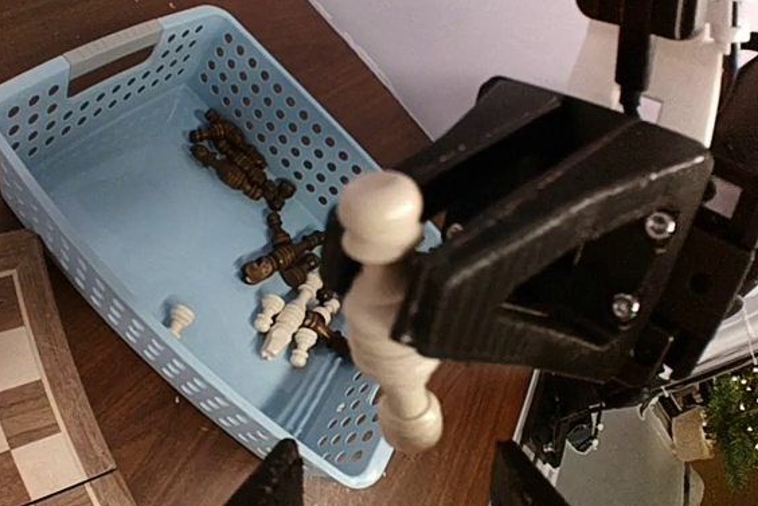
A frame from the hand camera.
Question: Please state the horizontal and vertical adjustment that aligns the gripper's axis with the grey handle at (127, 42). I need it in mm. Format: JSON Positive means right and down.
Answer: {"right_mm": -173, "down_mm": -96}

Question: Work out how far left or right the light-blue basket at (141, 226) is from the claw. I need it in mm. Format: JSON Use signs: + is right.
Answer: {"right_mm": -177}

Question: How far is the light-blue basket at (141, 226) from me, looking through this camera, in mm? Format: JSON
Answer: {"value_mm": 280}

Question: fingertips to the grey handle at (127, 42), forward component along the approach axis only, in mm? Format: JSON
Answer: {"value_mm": 201}

